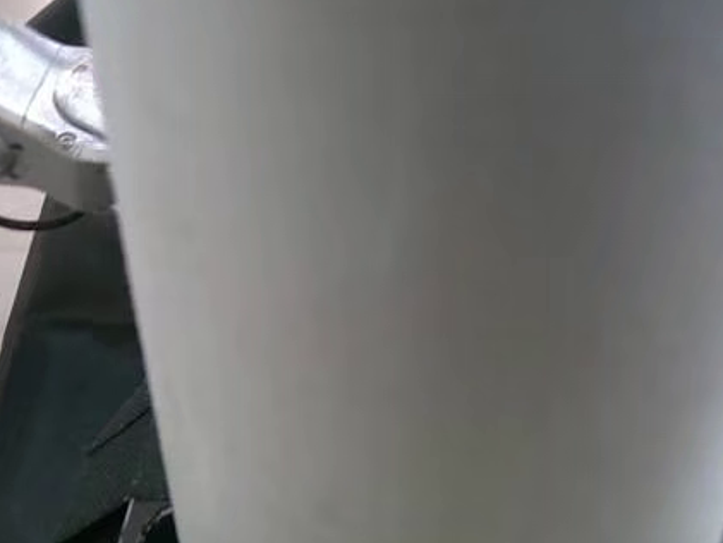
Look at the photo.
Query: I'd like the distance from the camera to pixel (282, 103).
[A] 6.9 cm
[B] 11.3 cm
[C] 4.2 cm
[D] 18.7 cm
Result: [C] 4.2 cm
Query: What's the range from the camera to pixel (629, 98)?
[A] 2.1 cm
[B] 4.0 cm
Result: [B] 4.0 cm
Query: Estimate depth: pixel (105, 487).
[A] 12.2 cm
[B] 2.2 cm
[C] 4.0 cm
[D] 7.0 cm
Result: [D] 7.0 cm
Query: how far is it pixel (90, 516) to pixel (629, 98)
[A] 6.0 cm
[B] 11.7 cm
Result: [A] 6.0 cm
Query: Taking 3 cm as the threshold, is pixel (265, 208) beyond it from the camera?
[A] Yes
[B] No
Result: [A] Yes
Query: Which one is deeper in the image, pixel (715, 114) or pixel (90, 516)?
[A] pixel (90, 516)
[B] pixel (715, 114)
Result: [A] pixel (90, 516)
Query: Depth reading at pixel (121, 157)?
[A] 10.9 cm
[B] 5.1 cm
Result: [B] 5.1 cm
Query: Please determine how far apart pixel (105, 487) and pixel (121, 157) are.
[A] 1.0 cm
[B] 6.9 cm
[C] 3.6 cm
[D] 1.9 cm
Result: [C] 3.6 cm
